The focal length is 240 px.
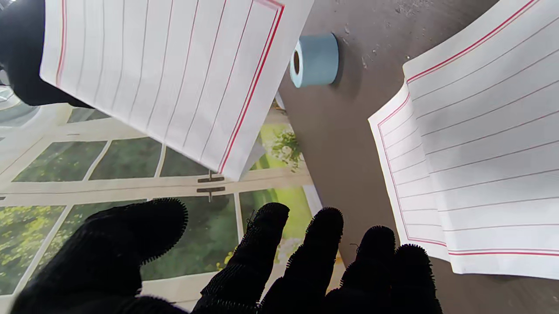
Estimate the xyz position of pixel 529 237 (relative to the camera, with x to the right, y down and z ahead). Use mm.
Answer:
(167, 46, 152)

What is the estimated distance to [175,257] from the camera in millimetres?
465

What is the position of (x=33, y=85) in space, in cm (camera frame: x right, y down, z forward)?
(-22.3, -7.6, 21.9)

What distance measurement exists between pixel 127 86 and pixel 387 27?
10.60 inches

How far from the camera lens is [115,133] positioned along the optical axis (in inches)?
29.79

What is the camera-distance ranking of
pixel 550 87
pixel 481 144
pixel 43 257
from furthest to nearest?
pixel 43 257, pixel 481 144, pixel 550 87

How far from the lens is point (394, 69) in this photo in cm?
26.1

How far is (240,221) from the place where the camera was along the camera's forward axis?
1.758 ft

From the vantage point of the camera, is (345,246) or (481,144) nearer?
(481,144)

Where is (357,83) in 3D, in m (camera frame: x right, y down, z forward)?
(0.122, -0.121, 0.347)

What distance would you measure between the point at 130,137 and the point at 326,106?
2.009 feet

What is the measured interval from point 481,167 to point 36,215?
0.764 meters

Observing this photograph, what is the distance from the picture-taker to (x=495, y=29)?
15.6 centimetres

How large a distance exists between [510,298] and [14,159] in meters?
1.007

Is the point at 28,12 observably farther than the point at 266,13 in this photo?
Yes

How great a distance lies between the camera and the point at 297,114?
0.721 metres

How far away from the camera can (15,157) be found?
25.51 inches

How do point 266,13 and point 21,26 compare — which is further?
point 21,26

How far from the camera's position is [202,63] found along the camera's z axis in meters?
0.165

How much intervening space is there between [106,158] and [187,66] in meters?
0.642

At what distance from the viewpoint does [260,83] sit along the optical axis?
0.532 feet

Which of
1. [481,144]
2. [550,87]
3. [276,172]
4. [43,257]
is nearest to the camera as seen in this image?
[550,87]

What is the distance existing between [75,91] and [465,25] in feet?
1.011
